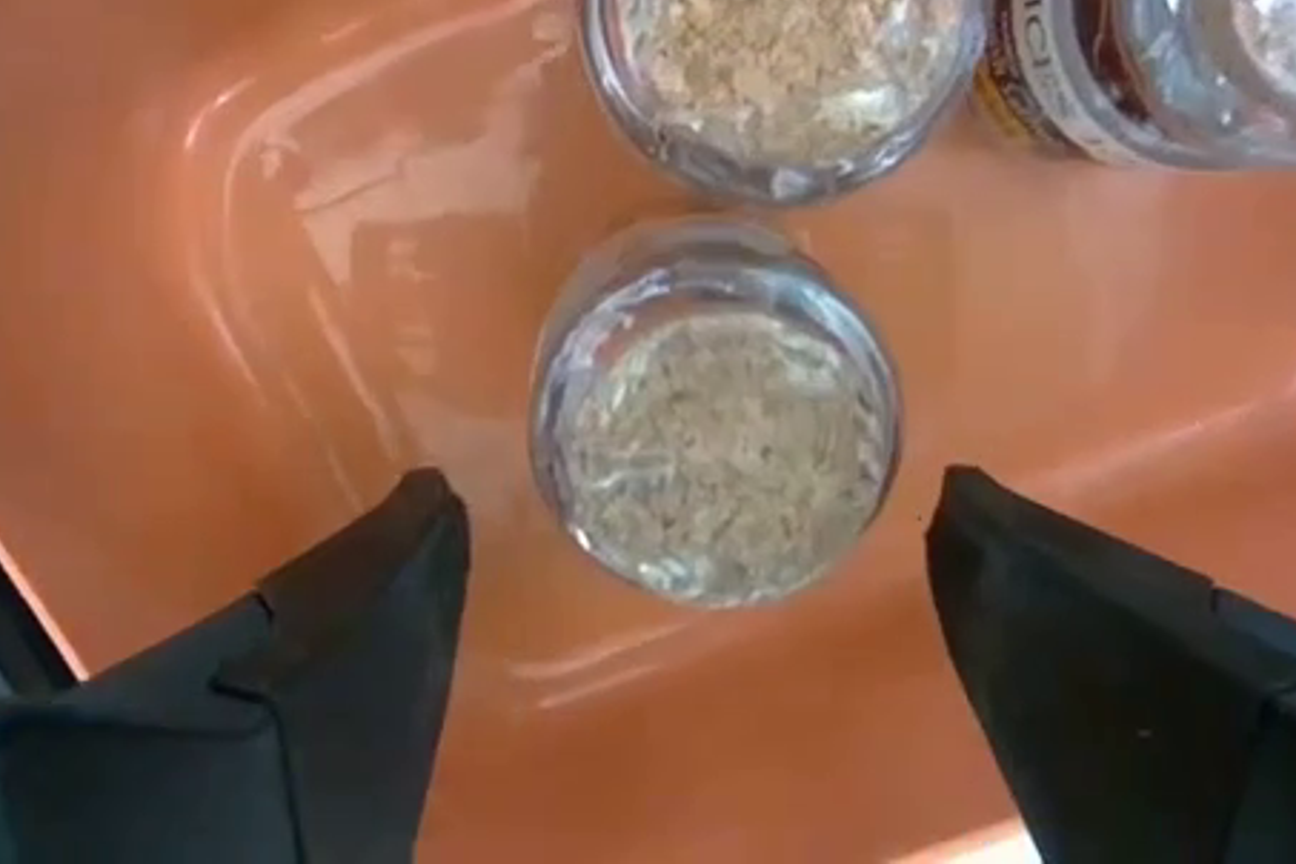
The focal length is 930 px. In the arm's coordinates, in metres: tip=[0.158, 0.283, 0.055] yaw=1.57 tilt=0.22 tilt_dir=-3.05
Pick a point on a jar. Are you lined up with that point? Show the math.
Jar: at (716, 416)
Where the gripper would land: (694, 519)
Error right in the picture ≈ 0.001 m
Error up in the picture ≈ 0.016 m
Picture right, in the arm's axes = (cos(yaw), sin(yaw)) = (cos(1.57), sin(1.57)) = (0.001, 1.000)
Picture up, in the arm's axes = (-sin(yaw), cos(yaw)) = (-1.000, 0.001)
Move = error right × picture right + error up × picture up = 0.001 × (0.001, 1.000) + 0.016 × (-1.000, 0.001) = (-0.016, 0.001) m
Goal = tip + move = (0.158, 0.283) + (-0.016, 0.001) = (0.142, 0.284) m
Length of the move = √((-0.016)² + 0.001²) = 0.016 m
Lined up (within 0.02 m)? 0.016 < 0.02, so yes
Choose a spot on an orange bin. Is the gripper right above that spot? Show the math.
Orange bin: at (32, 178)
Where the gripper would land: (694, 519)
Error right in the picture ≈ -0.082 m
Error up in the picture ≈ 0.041 m
Picture right, in the arm's axes = (cos(yaw), sin(yaw)) = (cos(1.57), sin(1.57)) = (0.001, 1.000)
Picture up, in the arm's axes = (-sin(yaw), cos(yaw)) = (-1.000, 0.001)
Move = error right × picture right + error up × picture up = -0.082 × (0.001, 1.000) + 0.041 × (-1.000, 0.001) = (-0.041, -0.082) m
Goal = tip + move = (0.158, 0.283) + (-0.041, -0.082) = (0.117, 0.201) m
Length of the move = √((-0.041)² + (-0.082)²) = 0.092 m
Lined up (within 0.02 m)? 0.092 ≥ 0.02, so no
